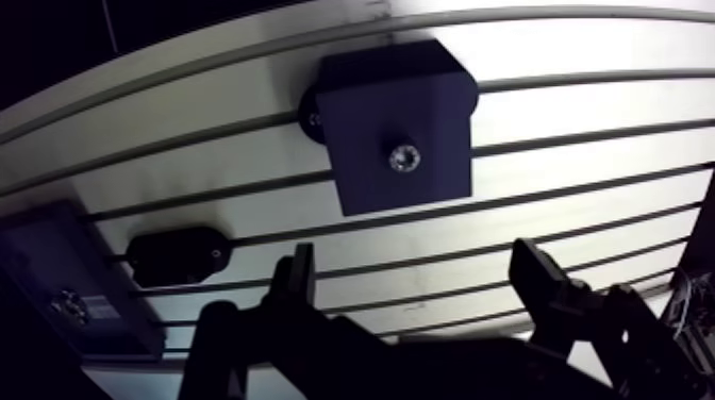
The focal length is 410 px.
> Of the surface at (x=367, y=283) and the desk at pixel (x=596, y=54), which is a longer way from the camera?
the surface at (x=367, y=283)
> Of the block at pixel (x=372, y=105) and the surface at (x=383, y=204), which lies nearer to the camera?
the block at pixel (x=372, y=105)
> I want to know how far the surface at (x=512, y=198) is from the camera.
~31.6 cm
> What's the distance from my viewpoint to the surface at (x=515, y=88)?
~26.0 cm
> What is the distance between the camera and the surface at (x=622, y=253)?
~35.4 cm
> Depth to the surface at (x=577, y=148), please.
~28.3 cm
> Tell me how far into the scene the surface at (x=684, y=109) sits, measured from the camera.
~25.5 cm
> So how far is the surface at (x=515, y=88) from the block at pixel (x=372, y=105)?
~13.1 cm
